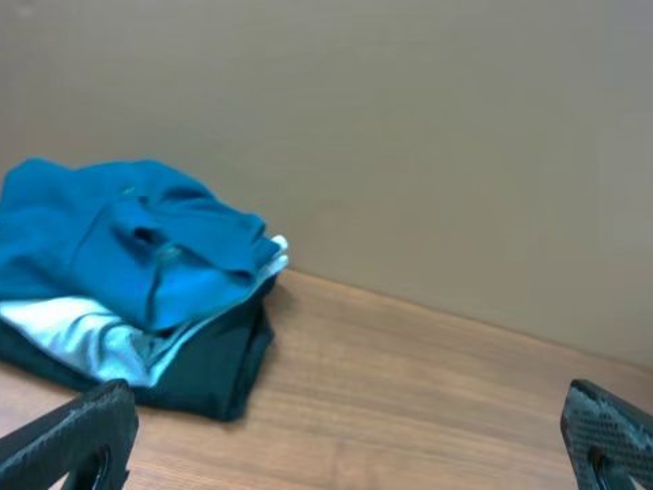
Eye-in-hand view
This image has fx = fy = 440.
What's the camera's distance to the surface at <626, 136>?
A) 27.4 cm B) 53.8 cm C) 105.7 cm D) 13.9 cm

B

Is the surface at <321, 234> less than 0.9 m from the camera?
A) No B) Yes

B

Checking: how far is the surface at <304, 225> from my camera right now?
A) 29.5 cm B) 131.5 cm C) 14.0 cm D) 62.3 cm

D

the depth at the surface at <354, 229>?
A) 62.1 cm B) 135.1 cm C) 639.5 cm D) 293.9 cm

A

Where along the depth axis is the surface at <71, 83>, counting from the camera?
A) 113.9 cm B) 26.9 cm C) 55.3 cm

C

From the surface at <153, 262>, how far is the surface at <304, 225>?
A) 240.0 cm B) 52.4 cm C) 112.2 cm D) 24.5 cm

D

